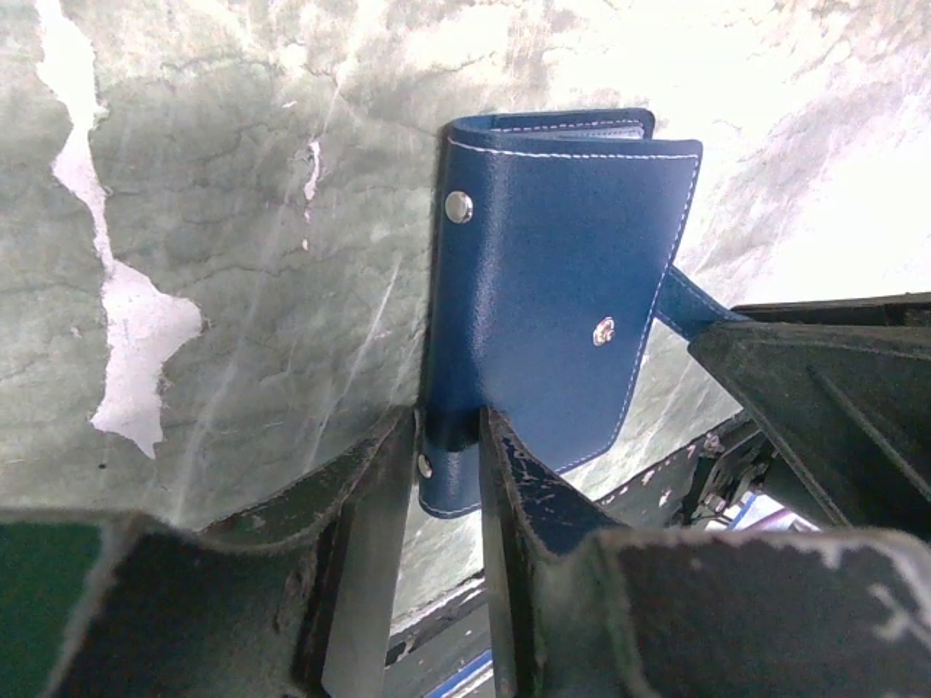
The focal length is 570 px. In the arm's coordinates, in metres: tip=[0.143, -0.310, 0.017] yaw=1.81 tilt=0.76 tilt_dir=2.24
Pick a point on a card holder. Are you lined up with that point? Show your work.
Card holder: pixel (560, 320)
Spot straight below the gripper: (468, 424)
Offset right in the picture ≈ 0.028 m
Offset up in the picture ≈ 0.023 m
Picture right, in the arm's axes = (cos(yaw), sin(yaw)) = (cos(1.81), sin(1.81)) = (-0.237, 0.972)
Picture up, in the arm's axes = (-sin(yaw), cos(yaw)) = (-0.972, -0.237)
Move = offset right · picture right + offset up · picture up = 0.028 · (-0.237, 0.972) + 0.023 · (-0.972, -0.237) = (-0.029, 0.022) m
Target = tip + move = (0.143, -0.310) + (-0.029, 0.022) = (0.114, -0.288) m
Length of the move = √((-0.029)² + 0.022²) = 0.036 m
Lined up (within 0.02 m)? 0.036 ≥ 0.02, so no
